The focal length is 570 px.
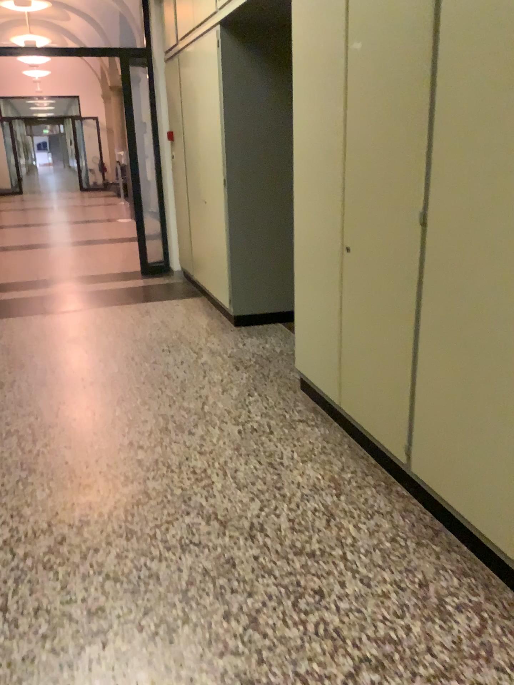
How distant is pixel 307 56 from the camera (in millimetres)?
2699

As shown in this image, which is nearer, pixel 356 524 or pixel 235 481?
pixel 356 524

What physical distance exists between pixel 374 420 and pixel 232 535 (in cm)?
81

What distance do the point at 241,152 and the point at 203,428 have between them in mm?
2210

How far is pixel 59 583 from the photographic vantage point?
6.52ft

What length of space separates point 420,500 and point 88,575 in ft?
4.25

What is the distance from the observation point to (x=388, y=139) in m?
2.13

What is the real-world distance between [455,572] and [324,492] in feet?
2.08

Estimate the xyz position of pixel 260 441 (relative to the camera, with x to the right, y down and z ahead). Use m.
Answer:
(0.02, 0.54, 2.89)

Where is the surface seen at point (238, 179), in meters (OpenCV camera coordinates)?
(-0.13, -1.17, 4.30)

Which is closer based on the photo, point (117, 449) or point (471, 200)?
point (471, 200)

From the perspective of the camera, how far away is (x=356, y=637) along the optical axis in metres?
1.73

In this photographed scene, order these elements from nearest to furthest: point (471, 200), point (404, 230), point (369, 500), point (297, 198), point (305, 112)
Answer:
point (471, 200)
point (404, 230)
point (369, 500)
point (305, 112)
point (297, 198)

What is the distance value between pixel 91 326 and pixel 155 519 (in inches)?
105

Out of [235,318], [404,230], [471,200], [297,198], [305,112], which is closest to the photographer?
[471,200]

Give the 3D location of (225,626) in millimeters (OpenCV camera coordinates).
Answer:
(-97, 913, 1801)

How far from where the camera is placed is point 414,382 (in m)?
2.19

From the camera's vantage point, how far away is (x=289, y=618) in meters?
1.82

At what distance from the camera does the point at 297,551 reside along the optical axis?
2111 millimetres

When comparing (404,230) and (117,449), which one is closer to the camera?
(404,230)

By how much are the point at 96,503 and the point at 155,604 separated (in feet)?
2.19

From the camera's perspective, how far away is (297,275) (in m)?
3.15

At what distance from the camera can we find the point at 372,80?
2.19 m
